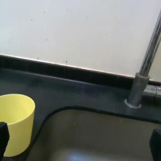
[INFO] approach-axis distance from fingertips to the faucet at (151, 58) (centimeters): 26.7
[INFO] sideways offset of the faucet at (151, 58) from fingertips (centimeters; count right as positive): 16.8
